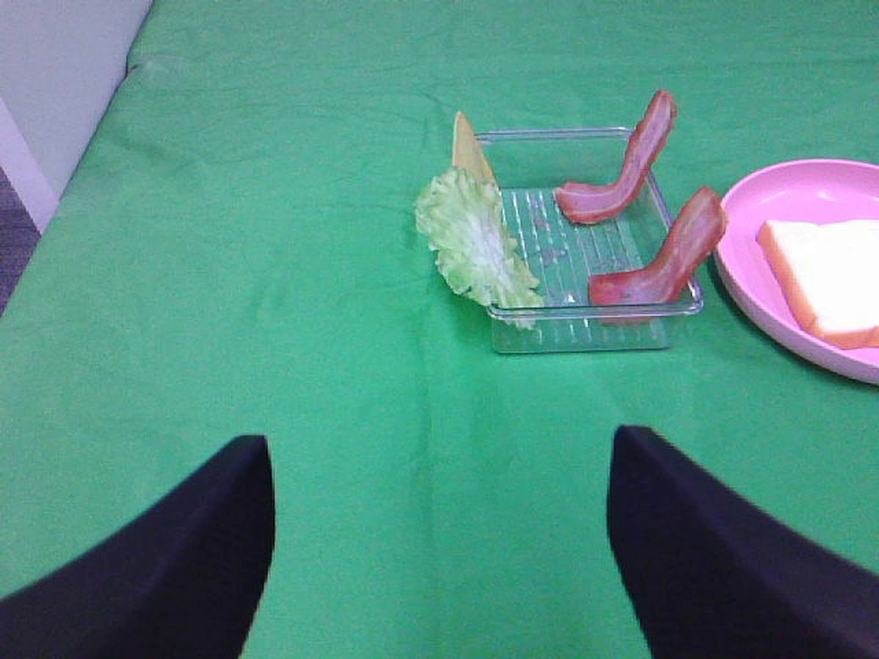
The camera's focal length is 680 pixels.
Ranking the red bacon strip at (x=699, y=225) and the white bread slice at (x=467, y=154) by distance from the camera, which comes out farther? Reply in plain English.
Farther: the white bread slice
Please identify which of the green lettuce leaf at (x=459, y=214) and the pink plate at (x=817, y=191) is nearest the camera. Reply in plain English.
I'd say the green lettuce leaf.
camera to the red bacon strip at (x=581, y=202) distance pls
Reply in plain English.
It's about 54.8 centimetres away.
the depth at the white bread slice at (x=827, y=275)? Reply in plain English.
I'd estimate 46.3 centimetres.
